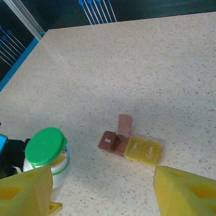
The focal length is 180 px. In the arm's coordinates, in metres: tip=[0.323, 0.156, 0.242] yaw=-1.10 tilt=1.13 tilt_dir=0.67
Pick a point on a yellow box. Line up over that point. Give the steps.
Yellow box: pixel (144, 150)
Going straight down, the gripper lands at: (163, 215)
Error right in the image ≈ -0.010 m
Error up in the image ≈ 0.096 m
Image right, in the arm's axes = (cos(yaw), sin(yaw)) = (cos(-1.10), sin(-1.10)) = (0.454, -0.891)
Image up, in the arm's axes = (-sin(yaw), cos(yaw)) = (0.891, 0.454)
Move = error right × image right + error up × image up = -0.010 × (0.454, -0.891) + 0.096 × (0.891, 0.454) = (0.081, 0.052) m
Goal = tip + move = (0.323, 0.156) + (0.081, 0.052) = (0.404, 0.208) m
Length of the move = √(0.081² + 0.052²) = 0.096 m
Lined up before moving (within 0.02 m)? 0.096 ≥ 0.02, so no
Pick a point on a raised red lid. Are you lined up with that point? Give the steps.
Raised red lid: pixel (125, 123)
Going straight down, the gripper lands at: (163, 215)
Error right in the image ≈ -0.034 m
Error up in the image ≈ 0.149 m
Image right, in the arm's axes = (cos(yaw), sin(yaw)) = (cos(-1.10), sin(-1.10)) = (0.454, -0.891)
Image up, in the arm's axes = (-sin(yaw), cos(yaw)) = (0.891, 0.454)
Move = error right × image right + error up × image up = -0.034 × (0.454, -0.891) + 0.149 × (0.891, 0.454) = (0.117, 0.098) m
Goal = tip + move = (0.323, 0.156) + (0.117, 0.098) = (0.440, 0.254) m
Length of the move = √(0.117² + 0.098²) = 0.153 m
Lined up (within 0.02 m)? 0.153 ≥ 0.02, so no
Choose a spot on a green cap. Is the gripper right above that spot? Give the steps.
Green cap: pixel (45, 144)
Going straight down, the gripper lands at: (163, 215)
Error right in the image ≈ -0.070 m
Error up in the image ≈ 0.043 m
Image right, in the arm's axes = (cos(yaw), sin(yaw)) = (cos(-1.10), sin(-1.10)) = (0.454, -0.891)
Image up, in the arm's axes = (-sin(yaw), cos(yaw)) = (0.891, 0.454)
Move = error right × image right + error up × image up = -0.070 × (0.454, -0.891) + 0.043 × (0.891, 0.454) = (0.007, 0.082) m
Goal = tip + move = (0.323, 0.156) + (0.007, 0.082) = (0.330, 0.238) m
Length of the move = √(0.007² + 0.082²) = 0.082 m
Lined up (within 0.02 m)? 0.082 ≥ 0.02, so no
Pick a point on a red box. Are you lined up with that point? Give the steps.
Red box: pixel (108, 141)
Going straight down, the gripper lands at: (163, 215)
Error right in the image ≈ -0.074 m
Error up in the image ≈ 0.128 m
Image right, in the arm's axes = (cos(yaw), sin(yaw)) = (cos(-1.10), sin(-1.10)) = (0.454, -0.891)
Image up, in the arm's axes = (-sin(yaw), cos(yaw)) = (0.891, 0.454)
Move = error right × image right + error up × image up = -0.074 × (0.454, -0.891) + 0.128 × (0.891, 0.454) = (0.080, 0.124) m
Goal = tip + move = (0.323, 0.156) + (0.080, 0.124) = (0.403, 0.280) m
Length of the move = √(0.080² + 0.124²) = 0.148 m
Lined up (within 0.02 m)? 0.148 ≥ 0.02, so no
